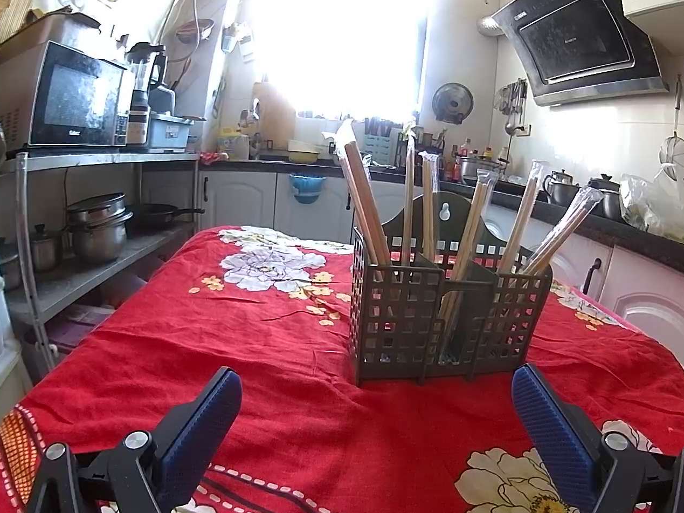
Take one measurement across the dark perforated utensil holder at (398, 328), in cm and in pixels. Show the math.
Real size ≈ 17.5 cm
Edge pixels: (446, 192), (453, 374)
Size in pixels = √((453 - 446)² + (374 - 192)²) = 182 px
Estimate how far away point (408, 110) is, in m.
2.118
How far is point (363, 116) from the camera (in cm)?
208.4
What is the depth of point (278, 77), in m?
1.916
